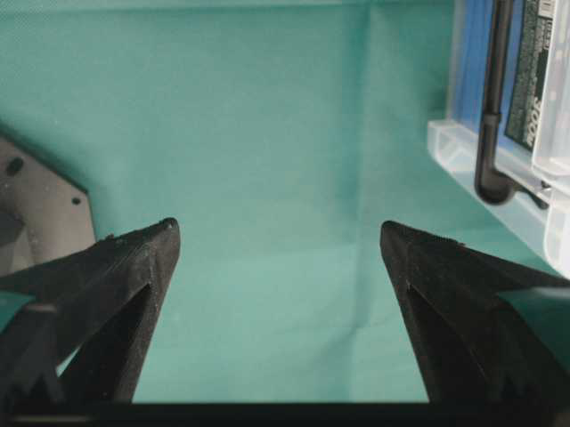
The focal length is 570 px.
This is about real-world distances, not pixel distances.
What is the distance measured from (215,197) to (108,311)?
0.283m

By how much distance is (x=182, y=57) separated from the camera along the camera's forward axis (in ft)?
1.162

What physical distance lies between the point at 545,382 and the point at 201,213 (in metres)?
0.326

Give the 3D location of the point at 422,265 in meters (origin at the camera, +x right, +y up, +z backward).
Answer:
(0.034, -0.013, -0.129)

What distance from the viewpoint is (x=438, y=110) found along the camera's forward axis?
39.7cm

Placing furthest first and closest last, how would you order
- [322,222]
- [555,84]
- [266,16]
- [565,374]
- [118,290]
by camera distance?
[322,222], [266,16], [555,84], [118,290], [565,374]

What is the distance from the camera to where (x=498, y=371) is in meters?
0.094

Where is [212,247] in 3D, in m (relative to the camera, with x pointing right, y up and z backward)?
(-0.046, -0.028, -0.412)

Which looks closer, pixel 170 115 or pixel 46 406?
pixel 46 406

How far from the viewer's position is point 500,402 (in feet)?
0.305

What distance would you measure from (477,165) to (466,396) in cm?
21.1

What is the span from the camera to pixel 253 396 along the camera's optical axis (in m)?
0.477

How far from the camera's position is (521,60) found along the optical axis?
299mm

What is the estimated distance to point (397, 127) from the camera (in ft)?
1.301

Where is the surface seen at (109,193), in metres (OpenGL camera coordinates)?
(-0.112, 0.011, -0.382)

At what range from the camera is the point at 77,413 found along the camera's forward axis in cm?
8.8

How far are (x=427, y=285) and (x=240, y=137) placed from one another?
0.881 feet

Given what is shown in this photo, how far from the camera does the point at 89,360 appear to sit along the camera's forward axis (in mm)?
130

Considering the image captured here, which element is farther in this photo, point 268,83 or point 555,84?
point 268,83

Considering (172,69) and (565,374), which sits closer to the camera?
(565,374)

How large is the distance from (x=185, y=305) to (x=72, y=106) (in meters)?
0.167

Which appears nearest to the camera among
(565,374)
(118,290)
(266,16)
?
(565,374)

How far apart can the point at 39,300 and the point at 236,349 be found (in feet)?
1.207
